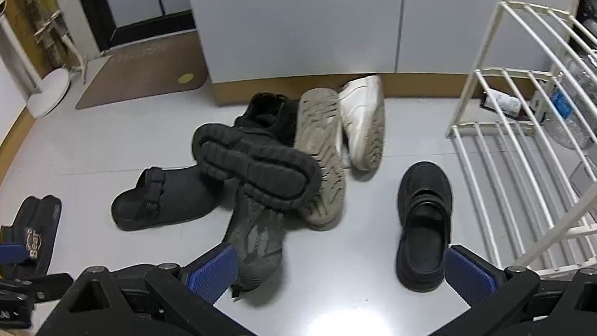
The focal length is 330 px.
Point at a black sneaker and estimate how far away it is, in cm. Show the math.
Position in the image: (271, 112)
Endpoints: (247, 106), (296, 124)
Apparent span = sqrt((296 - 247)**2 + (124 - 106)**2) = 52 px
Real span ~ 11.7 cm
Depth = focal length * real span / apparent span = 330 * 11.7 / 52 = 74.2 cm
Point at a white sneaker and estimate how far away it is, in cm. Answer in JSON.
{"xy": [361, 96], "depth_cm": 78.9}
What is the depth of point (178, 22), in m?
1.16
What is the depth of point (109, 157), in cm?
79.2
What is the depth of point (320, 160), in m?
0.67
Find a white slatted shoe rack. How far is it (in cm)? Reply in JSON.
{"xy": [560, 21], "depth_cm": 51.1}
